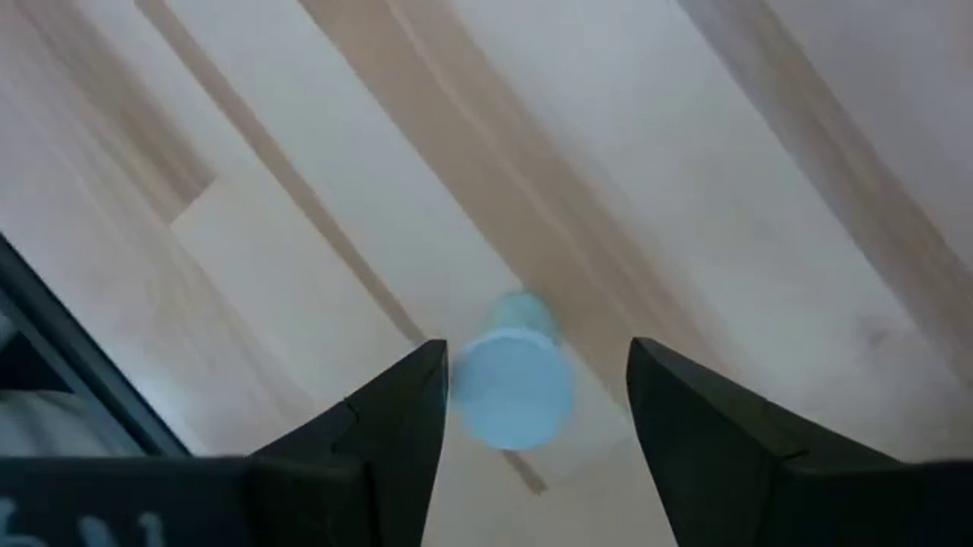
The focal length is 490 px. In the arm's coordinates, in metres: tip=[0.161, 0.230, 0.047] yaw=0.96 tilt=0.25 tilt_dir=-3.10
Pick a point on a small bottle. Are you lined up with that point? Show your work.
Small bottle: pixel (511, 391)
Spot straight below the gripper: (542, 359)
Error right in the image ≈ -0.006 m
Error up in the image ≈ -0.007 m
Image right, in the arm's axes = (cos(yaw), sin(yaw)) = (cos(0.96), sin(0.96)) = (0.574, 0.819)
Image up, in the arm's axes = (-sin(yaw), cos(yaw)) = (-0.819, 0.574)
Move = error right × image right + error up × image up = -0.006 × (0.574, 0.819) + (-0.007) × (-0.819, 0.574) = (0.002, -0.009) m
Target = tip + move = (0.161, 0.230) + (0.002, -0.009) = (0.163, 0.221) m
Length of the move = √(0.002² + (-0.009)²) = 0.009 m
Lined up (within 0.02 m)? 0.009 < 0.02, so yes
